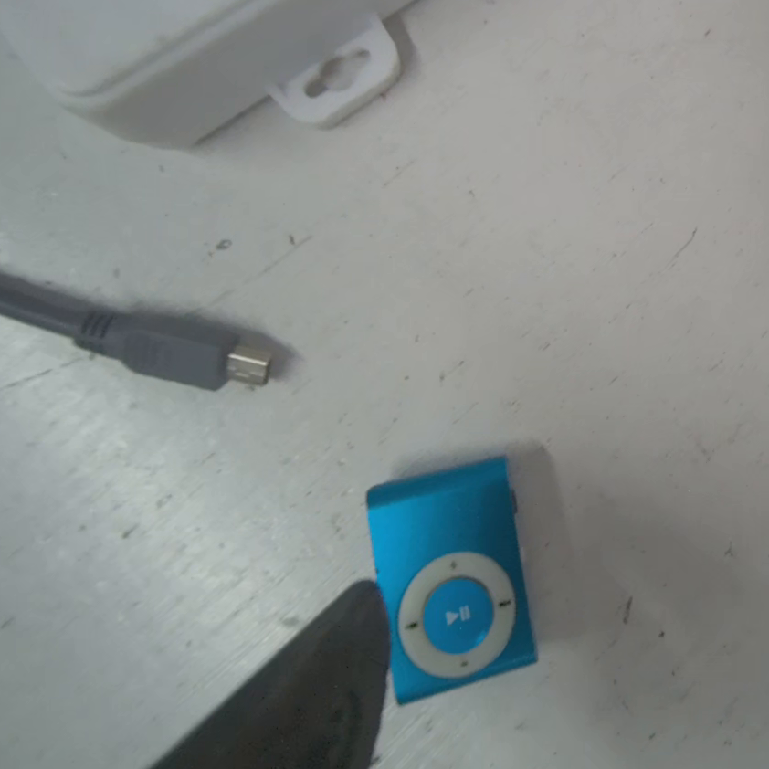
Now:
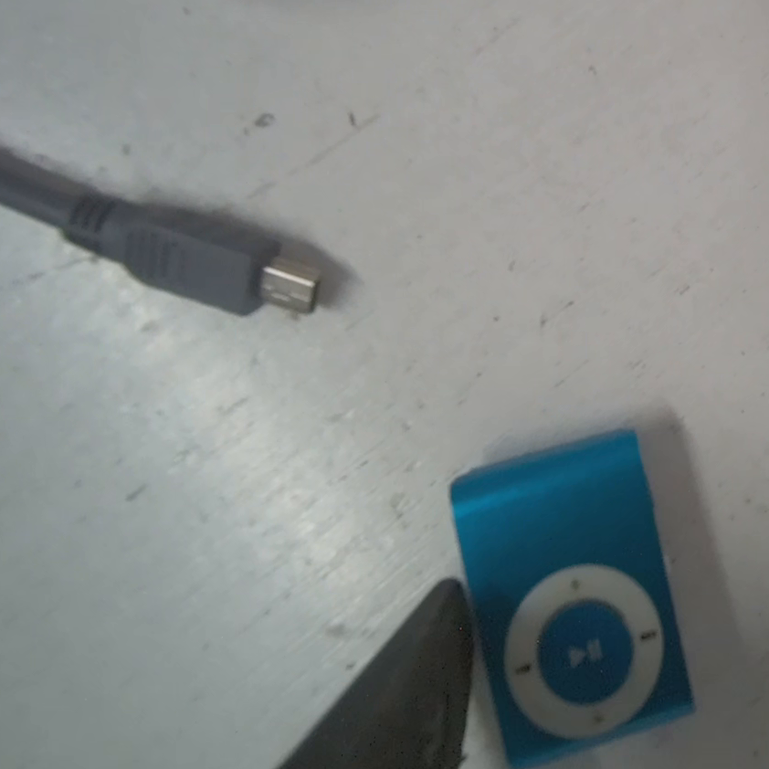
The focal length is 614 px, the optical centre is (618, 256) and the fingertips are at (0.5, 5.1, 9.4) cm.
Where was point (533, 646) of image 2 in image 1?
[419, 610]
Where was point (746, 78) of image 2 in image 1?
[584, 192]
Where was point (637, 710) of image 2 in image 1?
[494, 657]
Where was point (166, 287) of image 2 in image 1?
[153, 374]
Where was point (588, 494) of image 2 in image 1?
[468, 501]
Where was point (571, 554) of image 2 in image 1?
[452, 545]
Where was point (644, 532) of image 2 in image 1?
[507, 528]
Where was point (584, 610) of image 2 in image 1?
[459, 584]
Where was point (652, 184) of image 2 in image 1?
[519, 272]
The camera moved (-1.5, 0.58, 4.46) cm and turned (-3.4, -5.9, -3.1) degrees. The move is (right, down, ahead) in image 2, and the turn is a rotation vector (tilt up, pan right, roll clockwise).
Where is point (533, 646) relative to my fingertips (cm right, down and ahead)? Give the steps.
Same point in image 1: (419, 610)
Lens distortion: small
Without the rotation = (419, 610) rotated by (3.4, 5.9, 3.1) degrees = (475, 545)
Shift in y = 545 - 646 = -101 px
Pixels from centre = 545 - 256 = 289 px
Depth = (focal length * move down - pixels from centre * move ahead) / shift = (614 * 0.58 - 289 * 4.46) / (-101) = (356.12 - 1288.94) / (-101) = -932.82 / (-101) = 9.2 cm
Right of the camera: about -1.3 cm
Down from the camera: about 5.5 cm
From the fingertips = (right, down, depth) - fingertips = (-1.3, 5.5, 9.2) - (0.5, 5.1, 9.4) = (-1.8, 0.4, -0.2) cm
Would closing now pinch that exact spot? yes
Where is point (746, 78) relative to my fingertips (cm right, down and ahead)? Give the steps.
Same point in image 1: (584, 192)
Lens distortion: small
Without the rotation = (584, 192) rotated by (3.4, 5.9, 3.1) degrees = (652, 155)
Shift in x = 652 - 746 = -94 px
Pixels from centre = 652 - 618 = 34 px
Depth = (focal length * move right - pixels from centre * move ahead) / shift = (614 * (-1.5) - 34 * 4.46) / (-94) = (-921 - 151.64) / (-94) = -1072.64 / (-94) = 11.4 cm
Right of the camera: about 2.4 cm
Down from the camera: about -3.1 cm
From the fingertips = (right, down, depth) - fingertips = (2.4, -3.1, 11.4) - (0.5, 5.1, 9.4) = (1.9, -8.2, 2.0) cm
Would closing now pinch that exact spot? no
